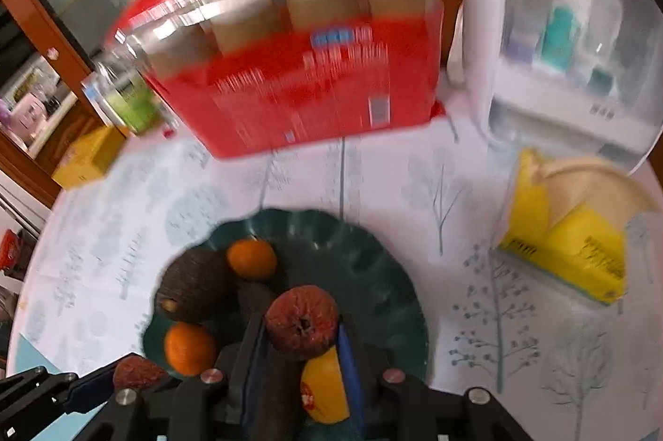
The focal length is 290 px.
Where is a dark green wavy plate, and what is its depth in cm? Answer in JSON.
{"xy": [322, 250], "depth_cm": 23.9}
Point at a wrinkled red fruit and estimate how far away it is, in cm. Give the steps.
Location: (303, 318)
Edge pixels: (294, 287), (311, 358)
Size in pixels = sqrt((311 - 294)^2 + (358 - 287)^2) = 73 px
Actual size ≈ 3.1 cm
Depth = focal length * actual size / size in pixels = 290 * 3.1 / 73 = 12.3 cm
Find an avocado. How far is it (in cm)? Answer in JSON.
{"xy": [196, 287], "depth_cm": 20.2}
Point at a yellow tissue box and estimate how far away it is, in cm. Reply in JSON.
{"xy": [86, 161], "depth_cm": 39.8}
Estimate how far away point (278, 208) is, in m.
0.254
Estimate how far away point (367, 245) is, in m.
0.220
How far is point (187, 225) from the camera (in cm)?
31.2
